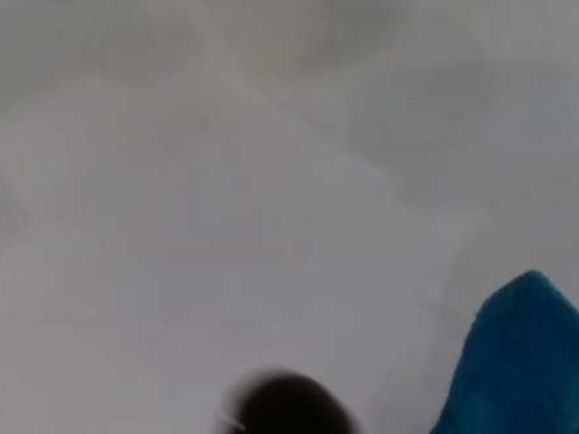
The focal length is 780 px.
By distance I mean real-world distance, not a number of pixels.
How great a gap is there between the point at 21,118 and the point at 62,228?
0.066m

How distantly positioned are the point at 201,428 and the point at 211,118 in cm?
14.2

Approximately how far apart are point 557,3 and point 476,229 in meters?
0.125

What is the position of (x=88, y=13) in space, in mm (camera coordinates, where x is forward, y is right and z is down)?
(405, -102, -104)

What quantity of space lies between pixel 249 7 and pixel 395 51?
0.235ft

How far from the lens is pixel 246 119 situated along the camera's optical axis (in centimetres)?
36.4

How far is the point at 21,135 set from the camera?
37.8 centimetres

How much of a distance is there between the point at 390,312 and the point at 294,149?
9.0cm

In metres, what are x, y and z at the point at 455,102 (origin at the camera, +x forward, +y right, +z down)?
(0.346, 0.074, -0.051)

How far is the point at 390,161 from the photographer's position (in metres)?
0.338

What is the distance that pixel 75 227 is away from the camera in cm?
35.3

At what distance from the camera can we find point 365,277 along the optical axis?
31.5 centimetres

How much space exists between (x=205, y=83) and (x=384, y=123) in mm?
91

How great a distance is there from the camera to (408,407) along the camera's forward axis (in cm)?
28.8

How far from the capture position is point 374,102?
1.161 feet

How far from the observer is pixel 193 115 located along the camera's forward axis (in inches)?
14.57

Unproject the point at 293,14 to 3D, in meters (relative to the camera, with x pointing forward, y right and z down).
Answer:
(0.361, 0.002, -0.094)

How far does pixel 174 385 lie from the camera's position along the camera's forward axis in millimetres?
309
